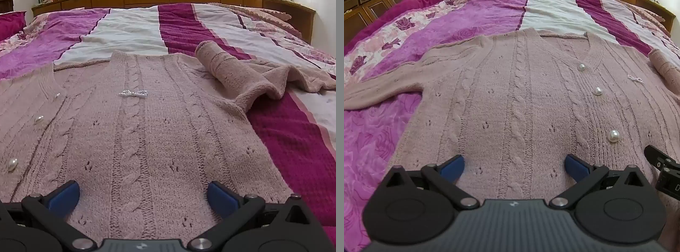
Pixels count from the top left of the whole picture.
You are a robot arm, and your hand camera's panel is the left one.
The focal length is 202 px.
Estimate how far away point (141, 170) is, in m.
0.148
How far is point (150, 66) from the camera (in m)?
0.330
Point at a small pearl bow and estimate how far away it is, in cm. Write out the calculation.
Location: (133, 94)
Endpoints: (119, 94), (148, 94)
Apparent span = 148 - 119 = 29 px
Real span ~ 3.7 cm
Depth = focal length * real span / apparent span = 202 * 3.7 / 29 = 25.8 cm
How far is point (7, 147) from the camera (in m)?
0.176
